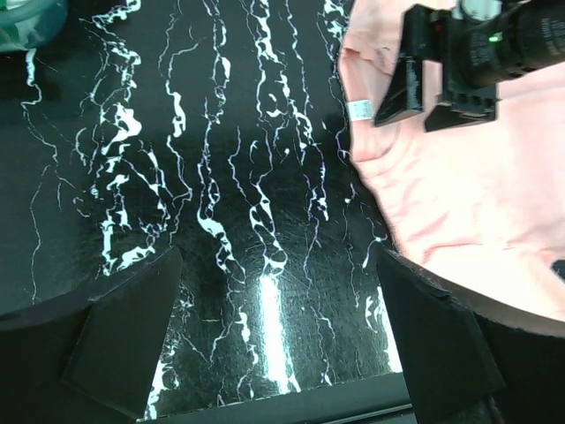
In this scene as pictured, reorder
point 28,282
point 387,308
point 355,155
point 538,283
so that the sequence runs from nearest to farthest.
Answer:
point 387,308, point 28,282, point 355,155, point 538,283

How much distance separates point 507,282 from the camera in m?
0.427

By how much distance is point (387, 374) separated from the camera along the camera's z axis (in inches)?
14.74

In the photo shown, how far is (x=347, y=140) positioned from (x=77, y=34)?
1.048 feet

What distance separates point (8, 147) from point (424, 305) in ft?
1.275

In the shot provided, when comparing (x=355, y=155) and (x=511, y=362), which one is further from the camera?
(x=355, y=155)

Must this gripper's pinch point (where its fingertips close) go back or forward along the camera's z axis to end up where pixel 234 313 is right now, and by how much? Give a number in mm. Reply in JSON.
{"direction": "forward", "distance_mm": 197}

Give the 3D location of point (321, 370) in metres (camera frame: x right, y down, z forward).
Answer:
(0.039, 0.161, 0.356)

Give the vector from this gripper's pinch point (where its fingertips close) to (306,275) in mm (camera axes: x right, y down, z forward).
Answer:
(27, 45, 223)

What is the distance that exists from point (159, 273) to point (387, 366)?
328 millimetres

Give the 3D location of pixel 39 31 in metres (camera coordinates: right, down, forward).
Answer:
(-0.238, -0.179, 0.331)

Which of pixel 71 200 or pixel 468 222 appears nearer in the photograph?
pixel 71 200

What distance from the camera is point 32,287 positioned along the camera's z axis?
1.010ft

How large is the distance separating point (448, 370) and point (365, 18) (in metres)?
0.454

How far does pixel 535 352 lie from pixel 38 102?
0.426m

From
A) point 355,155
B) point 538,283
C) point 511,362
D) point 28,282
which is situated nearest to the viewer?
point 511,362

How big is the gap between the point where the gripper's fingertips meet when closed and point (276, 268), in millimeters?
220

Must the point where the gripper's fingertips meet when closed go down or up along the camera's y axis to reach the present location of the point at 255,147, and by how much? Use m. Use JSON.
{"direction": "up", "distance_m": 0.095}

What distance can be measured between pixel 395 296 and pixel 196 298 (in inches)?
9.91

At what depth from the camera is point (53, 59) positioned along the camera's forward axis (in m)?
0.352

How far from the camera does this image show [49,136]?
0.337m

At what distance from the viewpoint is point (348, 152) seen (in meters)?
0.414

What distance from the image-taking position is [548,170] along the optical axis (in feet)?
1.547

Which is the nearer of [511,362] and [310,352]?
[511,362]

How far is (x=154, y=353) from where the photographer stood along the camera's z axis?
0.121m

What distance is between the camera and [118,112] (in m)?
0.357

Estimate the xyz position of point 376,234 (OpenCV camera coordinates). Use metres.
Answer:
(0.108, 0.022, 0.402)
